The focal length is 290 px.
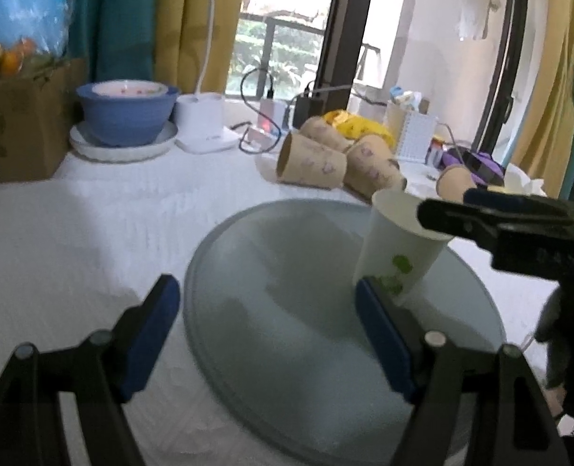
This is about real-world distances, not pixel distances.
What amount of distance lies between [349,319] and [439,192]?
13.28 inches

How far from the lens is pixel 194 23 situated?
349mm

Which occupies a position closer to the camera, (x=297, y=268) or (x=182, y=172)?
(x=297, y=268)

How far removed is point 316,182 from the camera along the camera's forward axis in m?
0.382

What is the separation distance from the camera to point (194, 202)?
302 millimetres

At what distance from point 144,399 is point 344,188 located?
368mm

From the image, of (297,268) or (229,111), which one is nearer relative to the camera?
(297,268)

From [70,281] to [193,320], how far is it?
0.103 m

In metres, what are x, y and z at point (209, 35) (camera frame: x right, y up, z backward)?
(-0.109, 0.287, -0.339)

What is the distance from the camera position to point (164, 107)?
1.143 feet

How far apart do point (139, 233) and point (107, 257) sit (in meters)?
0.042

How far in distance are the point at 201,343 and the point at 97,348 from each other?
0.110 metres

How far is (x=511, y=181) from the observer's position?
42.5 cm

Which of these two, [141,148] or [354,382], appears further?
[141,148]

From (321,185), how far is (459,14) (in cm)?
120.5

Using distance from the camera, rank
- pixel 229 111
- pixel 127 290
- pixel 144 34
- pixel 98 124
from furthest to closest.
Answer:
pixel 229 111 → pixel 144 34 → pixel 98 124 → pixel 127 290

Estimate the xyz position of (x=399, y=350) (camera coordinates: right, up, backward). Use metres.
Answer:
(0.034, -0.036, -0.078)

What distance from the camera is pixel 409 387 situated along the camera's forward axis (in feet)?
0.220

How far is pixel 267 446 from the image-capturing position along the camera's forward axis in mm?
126

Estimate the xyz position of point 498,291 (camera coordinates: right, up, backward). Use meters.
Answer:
(0.258, -0.077, -0.278)

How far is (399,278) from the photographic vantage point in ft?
0.667

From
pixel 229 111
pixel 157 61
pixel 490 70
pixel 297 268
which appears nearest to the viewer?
pixel 297 268

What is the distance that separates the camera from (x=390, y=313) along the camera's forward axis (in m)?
0.091
